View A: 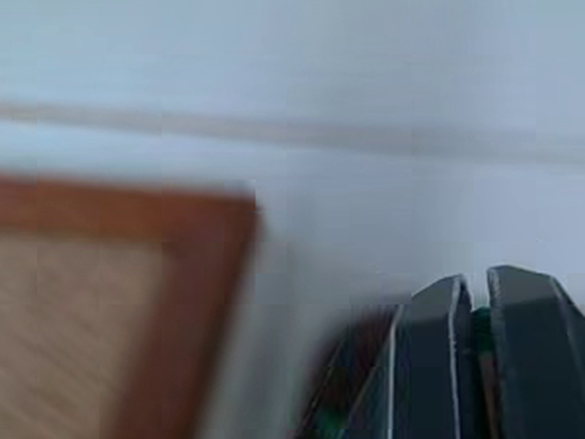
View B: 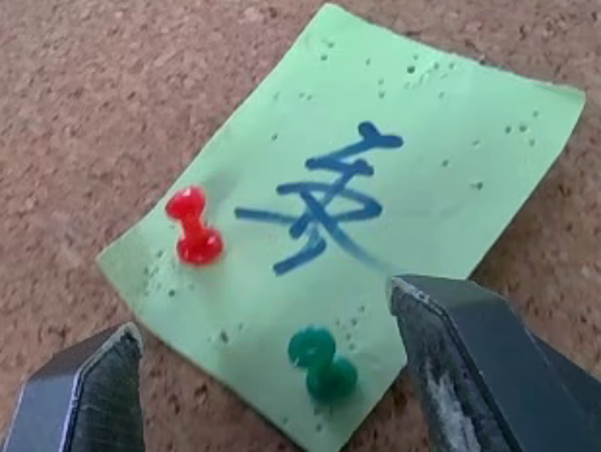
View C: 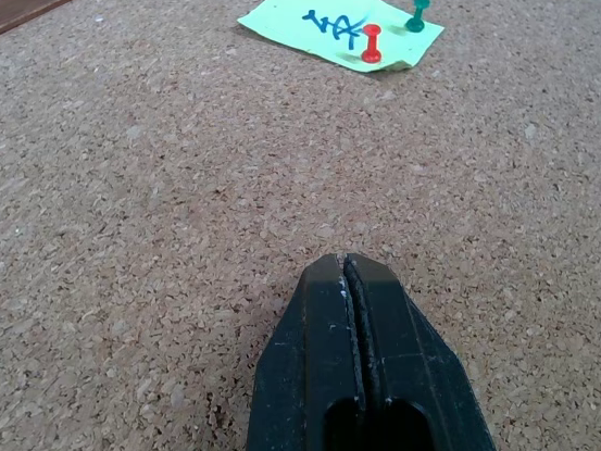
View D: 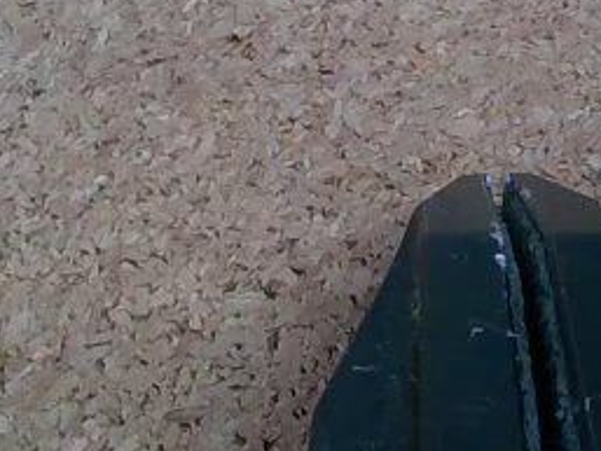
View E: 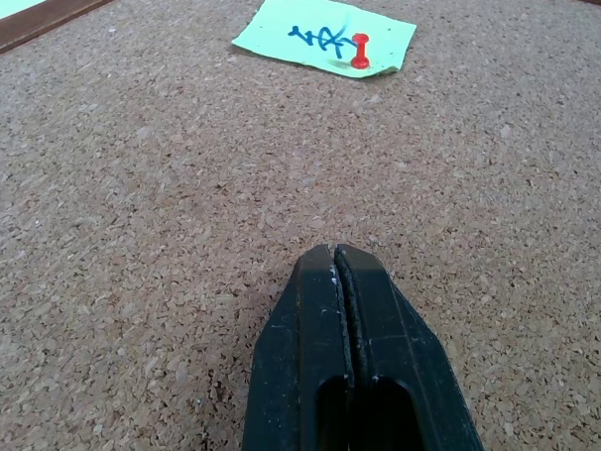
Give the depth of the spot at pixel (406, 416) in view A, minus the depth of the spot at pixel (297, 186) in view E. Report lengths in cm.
-5.5

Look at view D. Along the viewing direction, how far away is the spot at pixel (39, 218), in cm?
11.0

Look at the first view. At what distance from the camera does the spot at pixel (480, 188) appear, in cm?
19.4

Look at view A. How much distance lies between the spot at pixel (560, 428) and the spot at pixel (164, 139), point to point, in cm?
16.6

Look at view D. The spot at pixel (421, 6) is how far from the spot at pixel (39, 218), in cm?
5.6

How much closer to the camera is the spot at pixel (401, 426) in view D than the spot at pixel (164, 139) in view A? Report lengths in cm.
14.6

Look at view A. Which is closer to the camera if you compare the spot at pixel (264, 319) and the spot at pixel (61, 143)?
spot at pixel (264, 319)

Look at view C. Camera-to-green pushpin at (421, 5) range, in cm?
17.6

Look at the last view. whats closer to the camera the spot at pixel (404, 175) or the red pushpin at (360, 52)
spot at pixel (404, 175)

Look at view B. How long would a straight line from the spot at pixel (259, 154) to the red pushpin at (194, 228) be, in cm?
2.1

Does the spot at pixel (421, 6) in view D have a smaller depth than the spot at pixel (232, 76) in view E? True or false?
True.

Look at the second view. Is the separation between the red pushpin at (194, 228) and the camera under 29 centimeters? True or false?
True.

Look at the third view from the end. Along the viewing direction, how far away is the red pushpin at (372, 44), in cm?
17.0

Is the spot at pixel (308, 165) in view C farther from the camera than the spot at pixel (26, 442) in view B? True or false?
True.

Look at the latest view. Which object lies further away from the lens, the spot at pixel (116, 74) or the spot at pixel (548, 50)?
spot at pixel (548, 50)

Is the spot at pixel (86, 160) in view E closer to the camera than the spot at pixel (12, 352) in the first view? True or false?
True.

